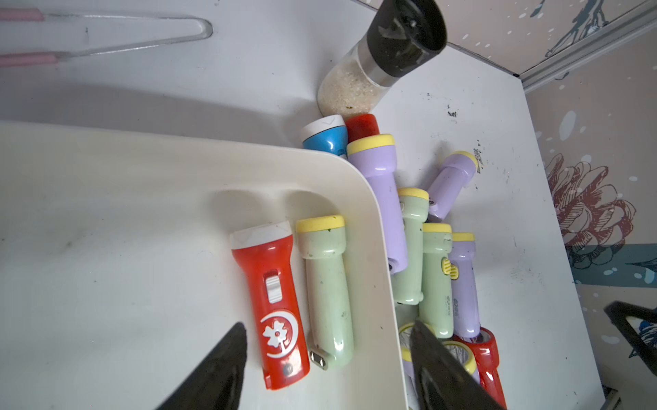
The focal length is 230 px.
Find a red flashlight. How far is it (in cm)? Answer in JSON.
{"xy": [261, 245], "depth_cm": 16.7}
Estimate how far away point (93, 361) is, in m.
0.148
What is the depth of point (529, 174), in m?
0.513
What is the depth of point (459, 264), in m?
0.289
